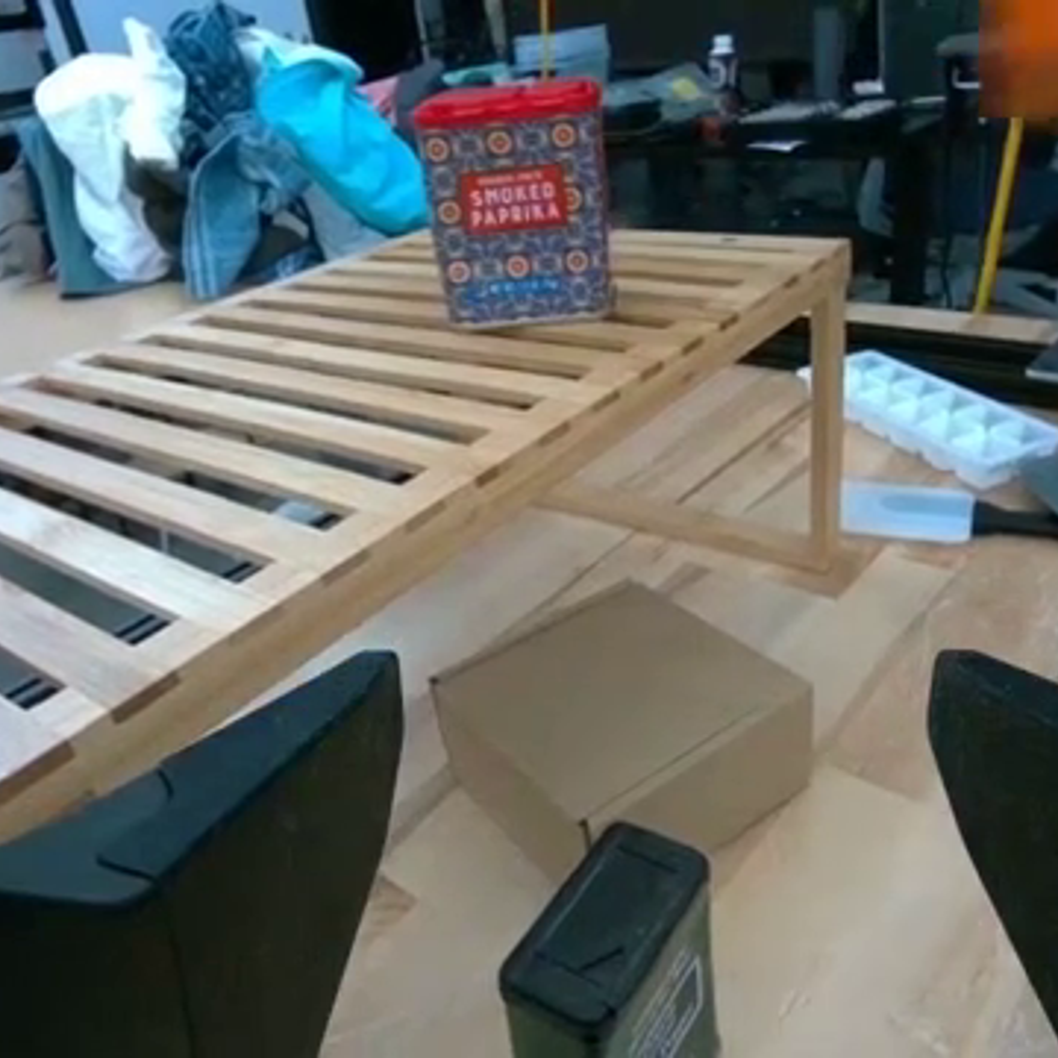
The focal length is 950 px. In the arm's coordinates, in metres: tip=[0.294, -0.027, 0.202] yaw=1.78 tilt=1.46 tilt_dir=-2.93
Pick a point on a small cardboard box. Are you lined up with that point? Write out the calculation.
Small cardboard box: pixel (618, 718)
Where the gripper would land, going straight down: below the image
Error right in the image: about -0.001 m
Error up in the image: about 0.199 m
Image right, in the arm's axes = (cos(yaw), sin(yaw)) = (cos(1.78), sin(1.78)) = (-0.208, 0.978)
Image up, in the arm's axes = (-sin(yaw), cos(yaw)) = (-0.978, -0.208)
Move = error right * image right + error up * image up = -0.001 * (-0.208, 0.978) + 0.199 * (-0.978, -0.208) = (-0.194, -0.042) m
Target = tip + move = (0.294, -0.027) + (-0.194, -0.042) = (0.100, -0.069) m
Distance to move = sqrt((-0.194)^2 + (-0.042)^2) = 0.198 m
Lined up (within 0.02 m)? 0.198 >= 0.02, so no
